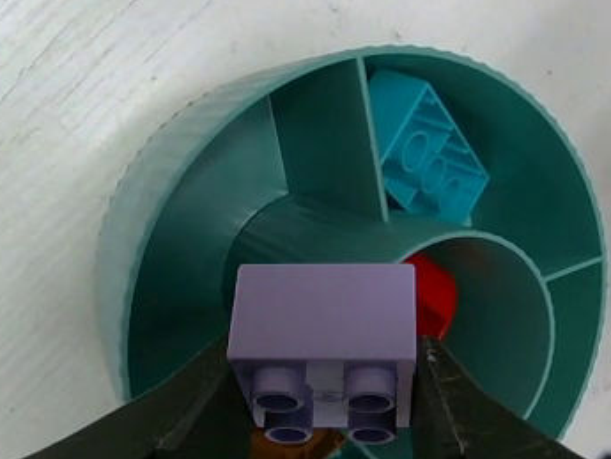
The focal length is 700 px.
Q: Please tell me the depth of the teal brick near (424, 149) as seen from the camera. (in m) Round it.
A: 0.21 metres
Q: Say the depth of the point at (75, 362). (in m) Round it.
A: 0.25 metres
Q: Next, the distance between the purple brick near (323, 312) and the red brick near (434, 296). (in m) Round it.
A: 0.08 metres
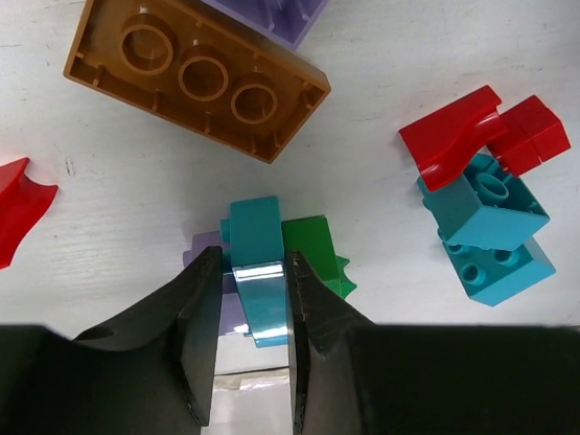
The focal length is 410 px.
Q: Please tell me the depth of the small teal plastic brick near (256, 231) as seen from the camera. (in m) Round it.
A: 0.15 metres
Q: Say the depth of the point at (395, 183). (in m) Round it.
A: 0.17 metres
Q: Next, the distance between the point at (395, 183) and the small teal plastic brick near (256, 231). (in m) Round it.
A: 0.06 metres
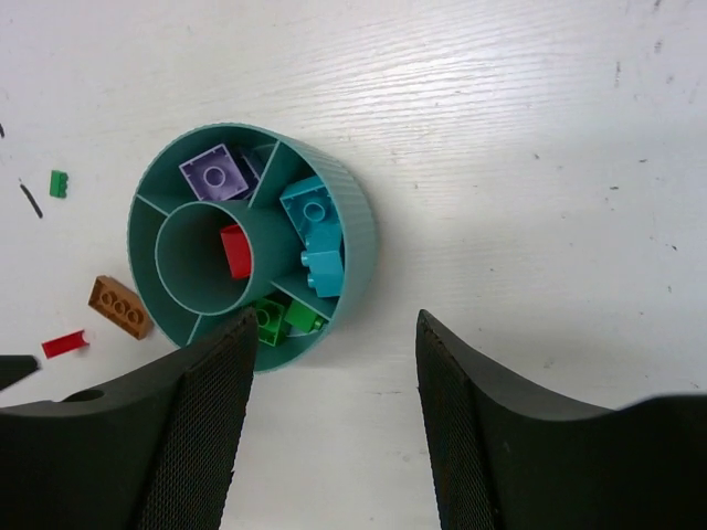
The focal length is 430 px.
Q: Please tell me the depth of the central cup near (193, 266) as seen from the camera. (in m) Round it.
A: 0.26 metres
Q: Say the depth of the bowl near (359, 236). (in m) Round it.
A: 0.26 metres
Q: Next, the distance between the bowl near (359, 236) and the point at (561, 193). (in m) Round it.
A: 0.14 metres
